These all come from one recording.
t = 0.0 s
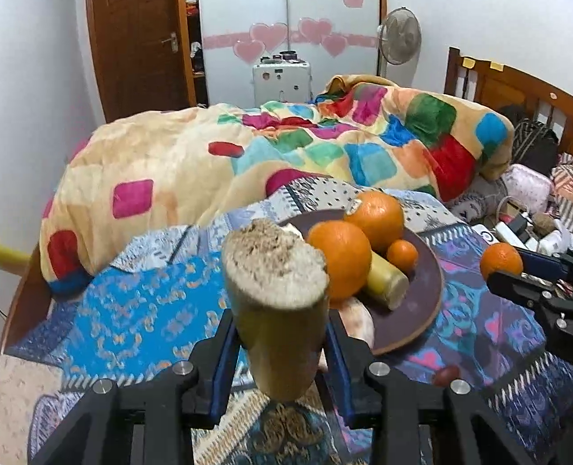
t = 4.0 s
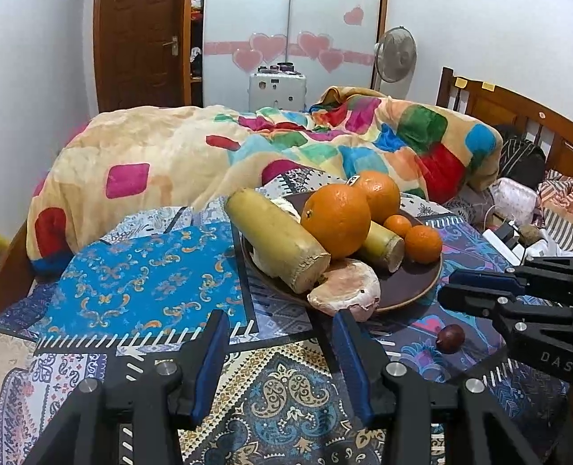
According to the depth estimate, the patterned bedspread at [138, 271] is 23cm from the camera.
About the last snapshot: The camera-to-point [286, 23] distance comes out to 157cm.
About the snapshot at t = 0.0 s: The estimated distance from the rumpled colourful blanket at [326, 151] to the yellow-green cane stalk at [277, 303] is 55cm.
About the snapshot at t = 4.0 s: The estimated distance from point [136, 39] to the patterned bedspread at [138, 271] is 257cm.
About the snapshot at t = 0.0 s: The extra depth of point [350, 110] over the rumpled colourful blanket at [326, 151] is 34cm.
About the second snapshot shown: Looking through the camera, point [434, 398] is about 6cm away.
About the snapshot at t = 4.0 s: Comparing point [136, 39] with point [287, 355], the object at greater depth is point [136, 39].
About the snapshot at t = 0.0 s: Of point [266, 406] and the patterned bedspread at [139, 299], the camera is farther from the patterned bedspread at [139, 299].
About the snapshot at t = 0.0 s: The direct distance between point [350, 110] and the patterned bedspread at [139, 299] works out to 93cm.
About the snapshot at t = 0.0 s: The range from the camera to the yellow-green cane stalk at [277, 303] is 8cm.
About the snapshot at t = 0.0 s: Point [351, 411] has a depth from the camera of 6cm.
